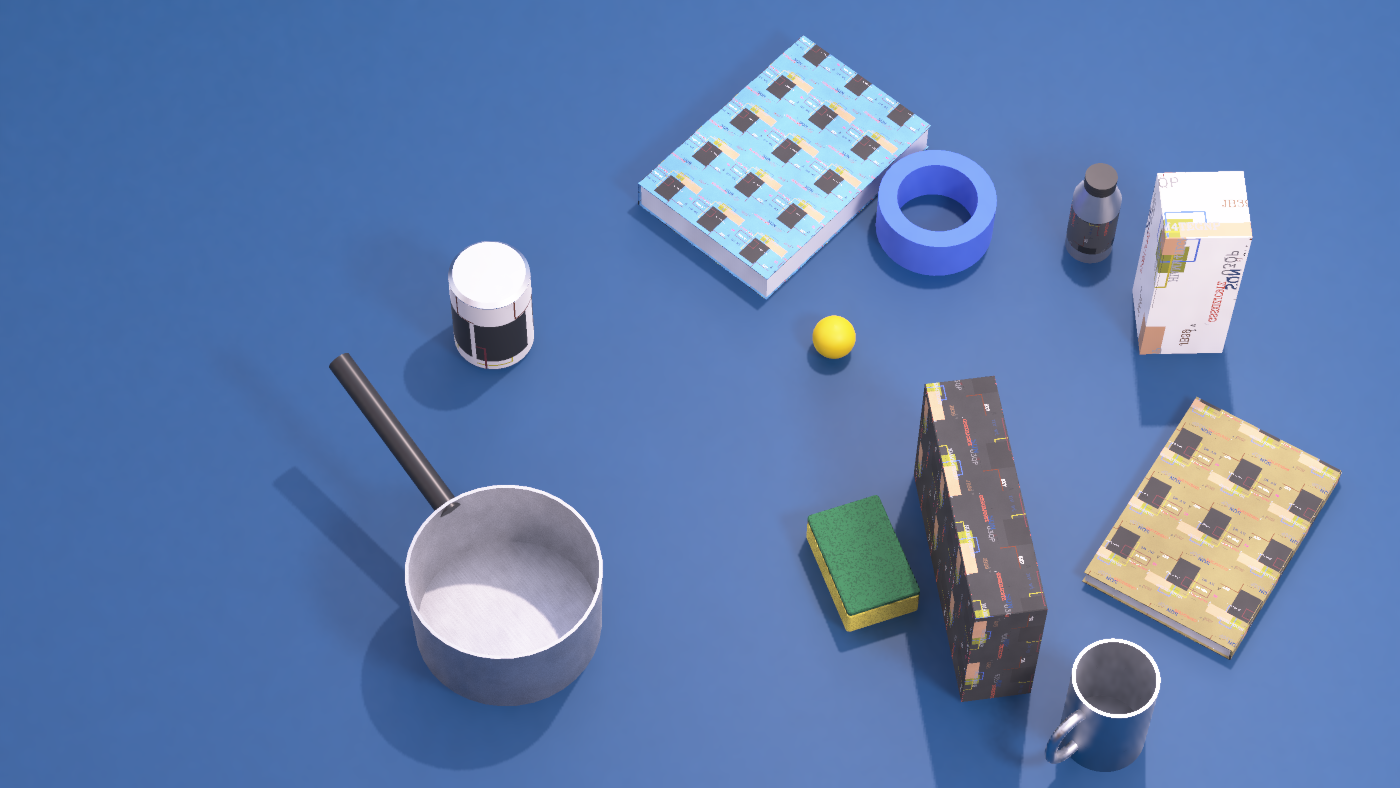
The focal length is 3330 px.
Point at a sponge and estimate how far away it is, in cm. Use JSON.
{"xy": [862, 563], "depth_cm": 292.9}
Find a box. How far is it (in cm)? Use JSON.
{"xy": [1191, 262], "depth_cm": 295.9}
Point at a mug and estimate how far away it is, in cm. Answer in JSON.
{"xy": [1106, 707], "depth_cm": 289.3}
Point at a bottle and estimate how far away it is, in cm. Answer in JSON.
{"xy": [1094, 215], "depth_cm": 307.6}
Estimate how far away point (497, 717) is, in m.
2.888
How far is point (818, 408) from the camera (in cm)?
305.6
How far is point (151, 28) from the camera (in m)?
3.280
